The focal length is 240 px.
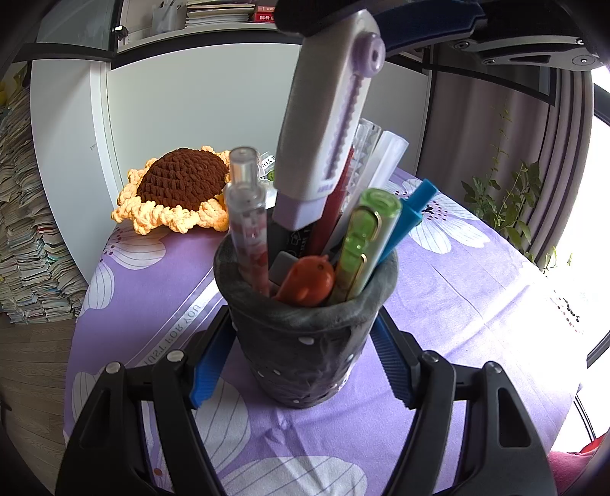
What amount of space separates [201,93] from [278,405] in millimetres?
629

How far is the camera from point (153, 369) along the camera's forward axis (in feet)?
0.20

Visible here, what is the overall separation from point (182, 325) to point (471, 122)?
0.95 metres

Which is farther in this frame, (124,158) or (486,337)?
(124,158)

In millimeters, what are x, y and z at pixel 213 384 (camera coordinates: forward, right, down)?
(77, -37, 54)

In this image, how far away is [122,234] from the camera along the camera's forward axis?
0.25 m

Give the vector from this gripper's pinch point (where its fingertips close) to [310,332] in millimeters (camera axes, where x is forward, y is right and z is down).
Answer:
(-69, 2, -12)

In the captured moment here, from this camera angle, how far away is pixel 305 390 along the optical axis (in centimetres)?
9.7

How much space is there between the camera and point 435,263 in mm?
237

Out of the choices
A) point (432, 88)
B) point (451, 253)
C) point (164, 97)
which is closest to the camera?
point (451, 253)

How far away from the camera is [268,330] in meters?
0.07

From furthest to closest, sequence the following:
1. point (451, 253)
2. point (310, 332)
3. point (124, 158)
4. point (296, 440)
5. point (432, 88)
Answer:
1. point (432, 88)
2. point (124, 158)
3. point (451, 253)
4. point (296, 440)
5. point (310, 332)

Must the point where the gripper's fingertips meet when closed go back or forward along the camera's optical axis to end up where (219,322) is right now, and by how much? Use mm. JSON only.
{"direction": "back", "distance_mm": 35}

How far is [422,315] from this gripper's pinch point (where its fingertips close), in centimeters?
11.5

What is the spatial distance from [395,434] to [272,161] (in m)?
0.34

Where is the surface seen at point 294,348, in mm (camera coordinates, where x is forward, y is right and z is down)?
(70, -4, 32)

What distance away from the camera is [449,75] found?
57.9 cm

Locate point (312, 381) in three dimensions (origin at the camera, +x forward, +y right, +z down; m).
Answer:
(0.089, 0.003, 0.057)

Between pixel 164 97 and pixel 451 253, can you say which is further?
pixel 164 97

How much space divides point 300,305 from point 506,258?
0.35 m

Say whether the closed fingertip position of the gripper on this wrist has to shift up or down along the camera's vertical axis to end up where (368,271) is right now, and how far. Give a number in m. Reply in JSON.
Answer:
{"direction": "up", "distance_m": 0.029}

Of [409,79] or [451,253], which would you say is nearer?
[451,253]

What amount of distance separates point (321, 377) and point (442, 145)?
967 millimetres

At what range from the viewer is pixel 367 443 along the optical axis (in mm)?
100

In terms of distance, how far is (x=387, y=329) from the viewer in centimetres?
9.3

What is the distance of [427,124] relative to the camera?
77.1 centimetres

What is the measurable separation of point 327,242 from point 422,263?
0.19m
